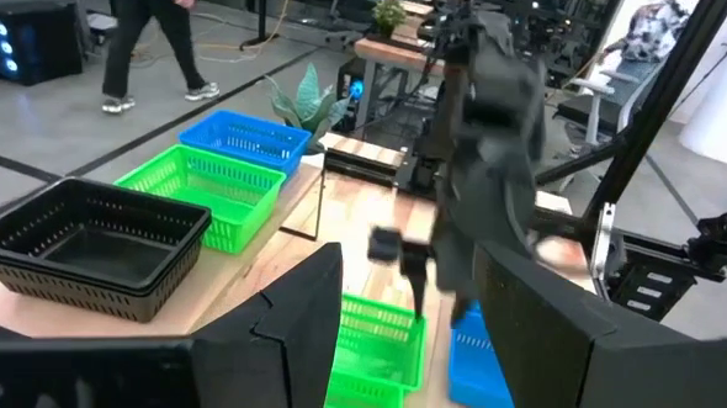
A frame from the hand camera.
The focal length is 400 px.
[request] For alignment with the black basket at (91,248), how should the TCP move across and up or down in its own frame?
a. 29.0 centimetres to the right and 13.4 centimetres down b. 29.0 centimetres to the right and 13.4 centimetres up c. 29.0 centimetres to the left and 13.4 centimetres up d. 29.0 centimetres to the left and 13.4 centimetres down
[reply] d
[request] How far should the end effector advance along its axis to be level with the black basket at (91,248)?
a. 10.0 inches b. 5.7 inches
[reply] a
